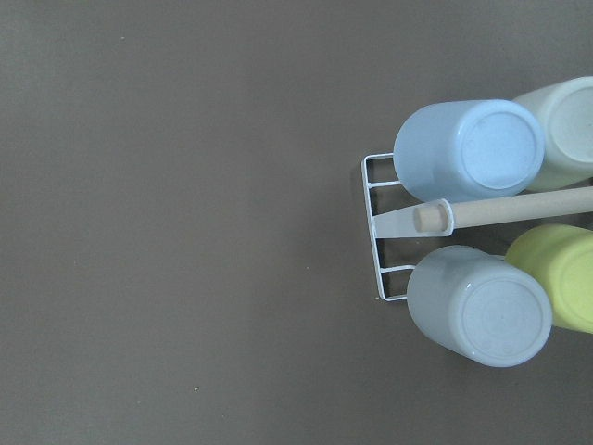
- Is the spot at [132, 229] out past 17 cm from the camera? Reply YES or NO.
- YES.
- At what distance from the camera does the spot at [22, 182] appear? No need to be exact.
- 39 cm.
- Find the distance between the spot at [150, 375] and the camera. No need to be exact.
- 38 cm.
- So how far is the spot at [150, 375] from the spot at [22, 182]? No need to be exact.
- 21 cm.
- Depth estimate for the spot at [273, 387], please. No need to be exact.
- 39 cm.
- how far between the spot at [181, 86] and the spot at [132, 229]
No need to be exact.
- 14 cm.
- i need the depth for the spot at [197, 48]
No need to be exact.
- 40 cm.
- Compute the depth of the spot at [16, 185] in camera coordinates. No need to be exact.
- 39 cm.
